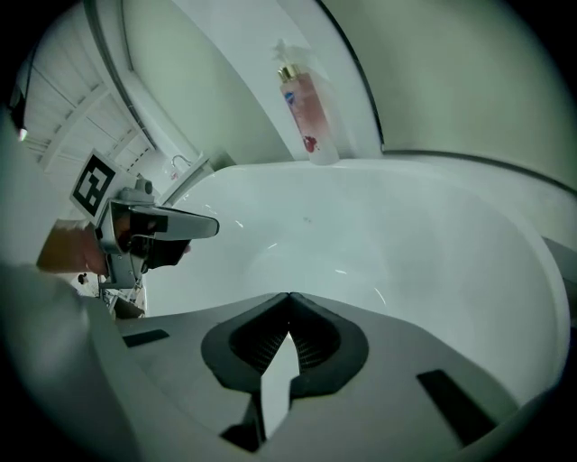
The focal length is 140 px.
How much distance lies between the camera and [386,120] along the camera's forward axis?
26.4 centimetres

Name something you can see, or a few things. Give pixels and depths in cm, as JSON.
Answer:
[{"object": "basin", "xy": [406, 235], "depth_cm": 22.7}, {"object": "pink pump bottle", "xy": [306, 108], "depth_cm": 20.0}]

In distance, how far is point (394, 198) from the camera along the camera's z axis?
20.8 cm

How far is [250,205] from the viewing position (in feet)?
2.266

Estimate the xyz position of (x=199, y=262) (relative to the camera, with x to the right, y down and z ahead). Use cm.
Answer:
(-51.4, 20.1, 69.5)

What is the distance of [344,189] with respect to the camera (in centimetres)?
28.0

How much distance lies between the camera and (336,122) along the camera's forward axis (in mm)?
213

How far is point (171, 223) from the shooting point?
0.126 m

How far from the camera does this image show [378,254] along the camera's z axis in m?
0.323

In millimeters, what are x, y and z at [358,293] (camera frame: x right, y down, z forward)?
(242, 231, 417)

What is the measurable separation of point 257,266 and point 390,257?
0.666 m

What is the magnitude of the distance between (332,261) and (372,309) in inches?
8.93

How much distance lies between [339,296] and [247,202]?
602 millimetres

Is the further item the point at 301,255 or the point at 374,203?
the point at 301,255

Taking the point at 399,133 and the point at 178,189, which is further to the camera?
the point at 178,189

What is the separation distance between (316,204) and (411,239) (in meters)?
0.251

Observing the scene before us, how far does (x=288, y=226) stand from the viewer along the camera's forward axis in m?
0.616

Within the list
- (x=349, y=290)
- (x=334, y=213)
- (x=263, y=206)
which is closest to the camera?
(x=334, y=213)
